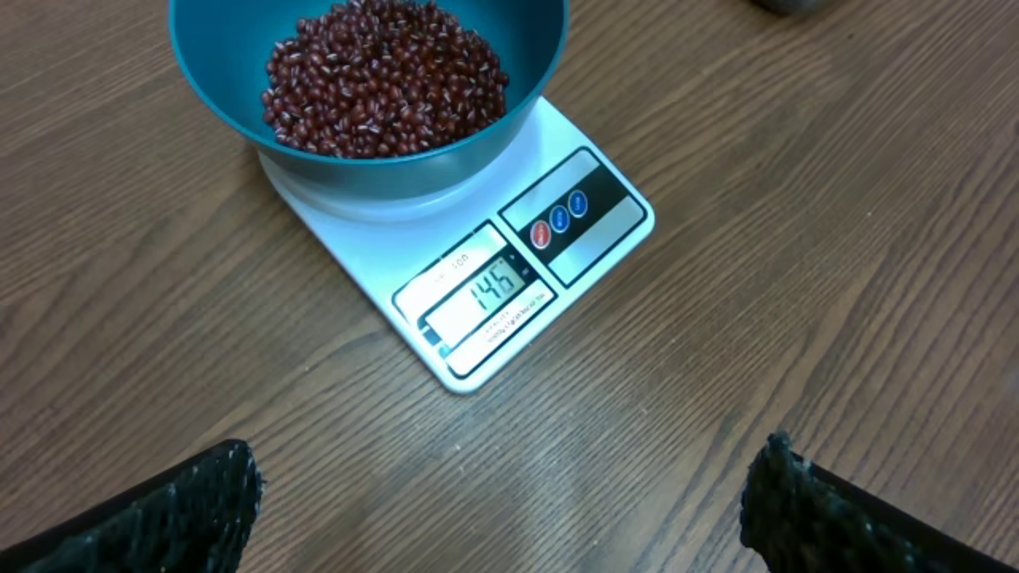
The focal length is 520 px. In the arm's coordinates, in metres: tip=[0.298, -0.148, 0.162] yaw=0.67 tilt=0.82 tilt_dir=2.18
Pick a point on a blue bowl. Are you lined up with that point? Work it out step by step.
Blue bowl: pixel (225, 31)
Where the gripper would land, going straight down: (489, 480)
Offset right in the image: about -0.129 m
Offset up in the image: about 0.196 m
Image right, in the arm's axes = (cos(yaw), sin(yaw)) = (cos(0.67), sin(0.67)) = (0.784, 0.621)
Image up, in the arm's axes = (-sin(yaw), cos(yaw)) = (-0.621, 0.784)
Move = offset right * image right + offset up * image up = -0.129 * (0.784, 0.621) + 0.196 * (-0.621, 0.784) = (-0.223, 0.074) m
Goal = tip + move = (0.298, -0.148) + (-0.223, 0.074) = (0.075, -0.074) m
Length of the move = sqrt((-0.223)^2 + 0.074^2) = 0.235 m
Lined up (within 0.02 m)? 0.235 >= 0.02, so no
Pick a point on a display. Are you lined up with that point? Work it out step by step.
Display: pixel (489, 288)
Where the gripper would land, going straight down: (489, 480)
Offset right in the image: about -0.002 m
Offset up in the image: about 0.094 m
Image right, in the arm's axes = (cos(yaw), sin(yaw)) = (cos(0.67), sin(0.67)) = (0.784, 0.621)
Image up, in the arm's axes = (-sin(yaw), cos(yaw)) = (-0.621, 0.784)
Move = offset right * image right + offset up * image up = -0.002 * (0.784, 0.621) + 0.094 * (-0.621, 0.784) = (-0.060, 0.072) m
Goal = tip + move = (0.298, -0.148) + (-0.060, 0.072) = (0.238, -0.076) m
Length of the move = sqrt((-0.060)^2 + 0.072^2) = 0.094 m
Lined up (within 0.02 m)? 0.094 >= 0.02, so no
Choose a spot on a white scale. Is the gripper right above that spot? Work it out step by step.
White scale: pixel (475, 257)
Where the gripper would land, going straight down: (489, 480)
Offset right in the image: about -0.010 m
Offset up in the image: about 0.110 m
Image right, in the arm's axes = (cos(yaw), sin(yaw)) = (cos(0.67), sin(0.67)) = (0.784, 0.621)
Image up, in the arm's axes = (-sin(yaw), cos(yaw)) = (-0.621, 0.784)
Move = offset right * image right + offset up * image up = -0.010 * (0.784, 0.621) + 0.110 * (-0.621, 0.784) = (-0.076, 0.080) m
Goal = tip + move = (0.298, -0.148) + (-0.076, 0.080) = (0.222, -0.068) m
Length of the move = sqrt((-0.076)^2 + 0.080^2) = 0.110 m
Lined up (within 0.02 m)? 0.110 >= 0.02, so no
